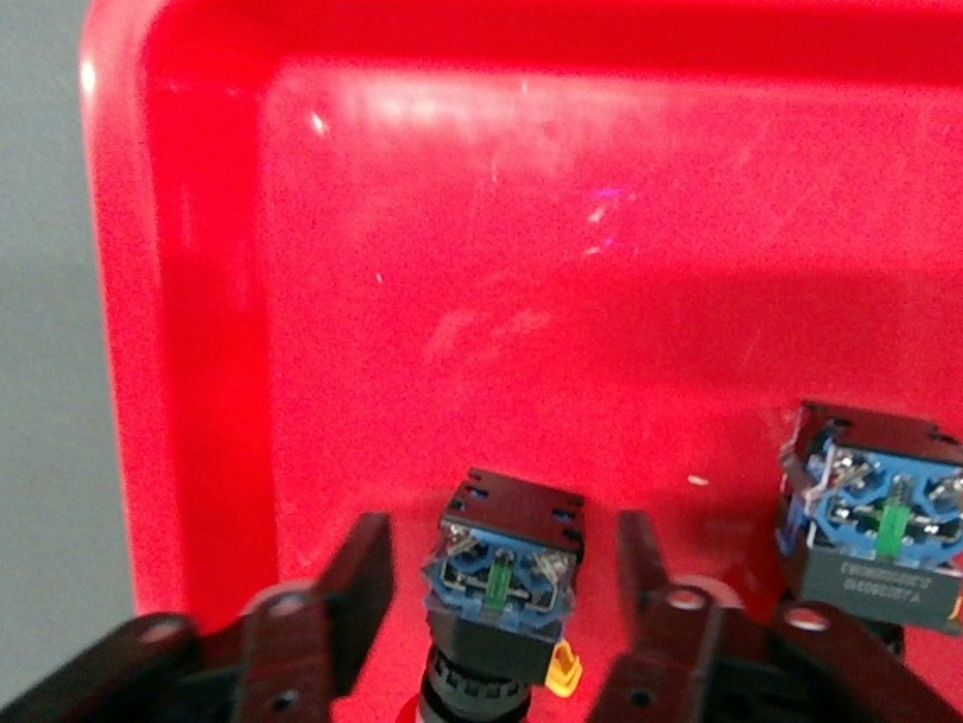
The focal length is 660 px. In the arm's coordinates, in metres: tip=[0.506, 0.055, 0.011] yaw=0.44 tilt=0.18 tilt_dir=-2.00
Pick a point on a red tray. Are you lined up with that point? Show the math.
Red tray: at (538, 195)
Going straight down, the gripper lands at: (504, 572)
Error right in the image ≈ 0.009 m
Error up in the image ≈ 0.092 m
Image right, in the arm's axes = (cos(yaw), sin(yaw)) = (cos(0.44), sin(0.44)) = (0.905, 0.426)
Image up, in the arm's axes = (-sin(yaw), cos(yaw)) = (-0.426, 0.905)
Move = error right × image right + error up × image up = 0.009 × (0.905, 0.426) + 0.092 × (-0.426, 0.905) = (-0.031, 0.087) m
New position = tip + move = (0.506, 0.055) + (-0.031, 0.087) = (0.475, 0.142) m
Distance to move = √((-0.031)² + 0.087²) = 0.092 m
Lined up (within 0.02 m)? 0.092 ≥ 0.02, so no
